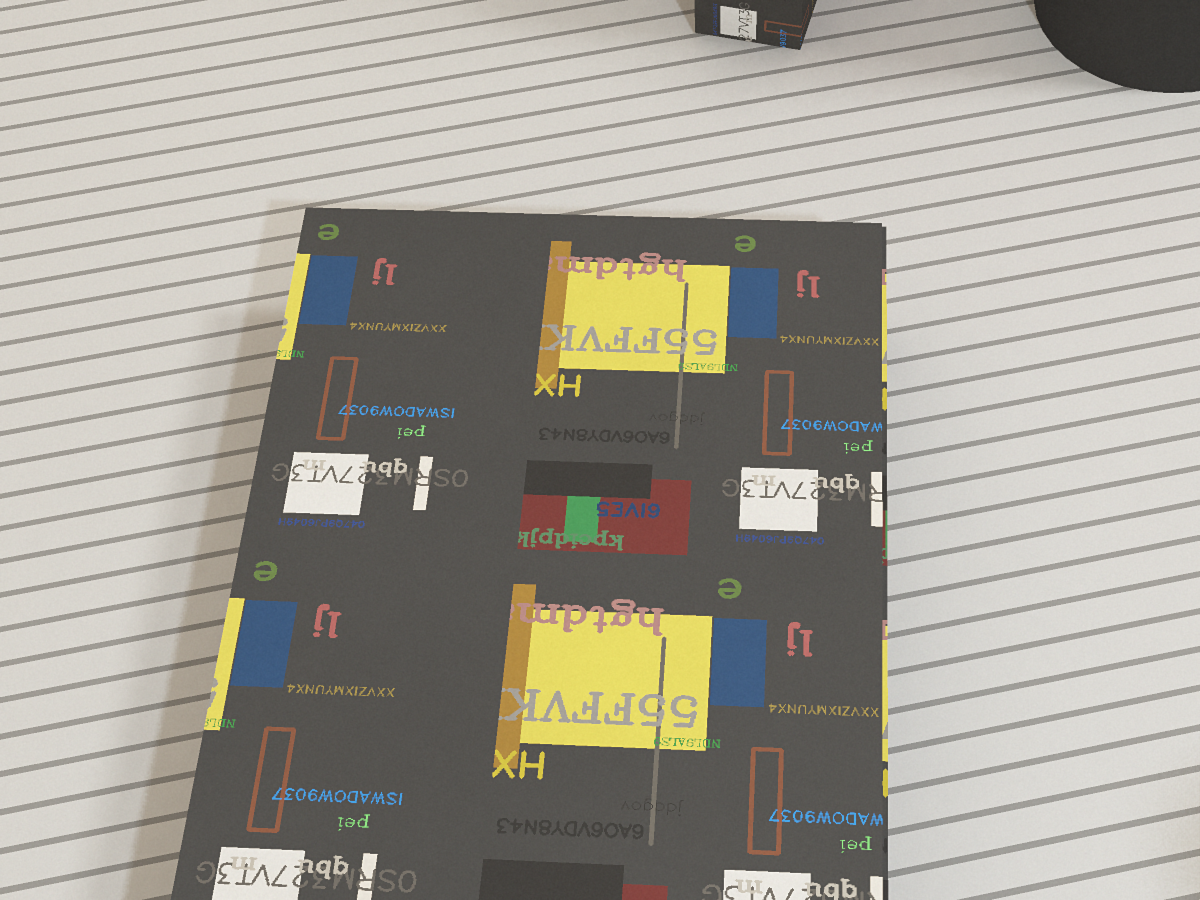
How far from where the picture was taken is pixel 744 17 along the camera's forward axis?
0.59 metres

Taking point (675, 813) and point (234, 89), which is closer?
point (675, 813)

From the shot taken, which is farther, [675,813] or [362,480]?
[362,480]

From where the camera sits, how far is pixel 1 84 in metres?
0.59

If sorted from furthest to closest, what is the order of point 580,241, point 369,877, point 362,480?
point 580,241 → point 362,480 → point 369,877

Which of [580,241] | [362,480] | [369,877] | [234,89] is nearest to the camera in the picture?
[369,877]

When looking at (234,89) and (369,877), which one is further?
(234,89)

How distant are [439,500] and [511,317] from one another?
0.05 metres

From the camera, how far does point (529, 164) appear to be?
1.872ft

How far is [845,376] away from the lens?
488 millimetres

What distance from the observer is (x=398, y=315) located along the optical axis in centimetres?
50.2

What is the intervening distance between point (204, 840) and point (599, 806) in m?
0.07

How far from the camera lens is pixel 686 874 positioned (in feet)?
1.38

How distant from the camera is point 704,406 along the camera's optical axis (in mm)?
485

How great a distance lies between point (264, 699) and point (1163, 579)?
0.18 meters

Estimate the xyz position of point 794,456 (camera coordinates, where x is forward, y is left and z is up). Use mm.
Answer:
(476, -37, -1)

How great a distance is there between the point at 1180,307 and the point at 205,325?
0.21m

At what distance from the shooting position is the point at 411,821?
43.0 cm

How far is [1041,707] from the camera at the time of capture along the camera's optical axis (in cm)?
47.6

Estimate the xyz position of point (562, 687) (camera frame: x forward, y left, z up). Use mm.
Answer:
(446, 7, -42)

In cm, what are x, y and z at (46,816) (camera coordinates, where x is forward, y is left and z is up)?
(46.9, 10.4, -6.9)

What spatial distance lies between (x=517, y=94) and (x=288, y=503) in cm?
15.1

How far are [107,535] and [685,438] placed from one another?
0.401 ft
